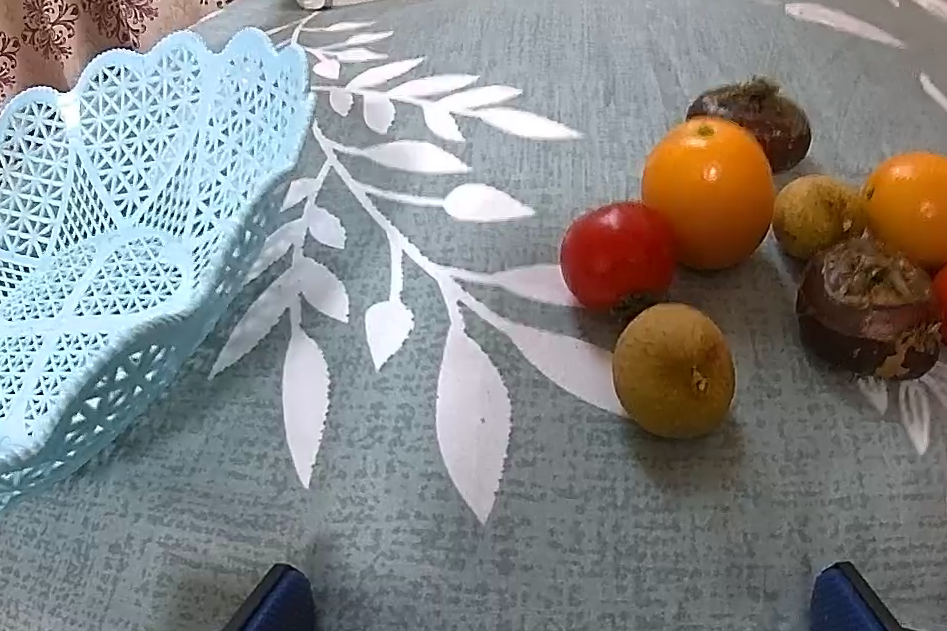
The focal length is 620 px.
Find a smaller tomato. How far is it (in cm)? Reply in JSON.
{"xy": [615, 255], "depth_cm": 14.1}
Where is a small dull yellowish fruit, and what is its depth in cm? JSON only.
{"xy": [671, 354], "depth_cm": 12.1}
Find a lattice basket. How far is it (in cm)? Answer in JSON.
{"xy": [76, 273], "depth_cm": 16.8}
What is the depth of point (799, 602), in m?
0.110
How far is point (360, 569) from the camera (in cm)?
11.6
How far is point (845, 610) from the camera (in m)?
0.093
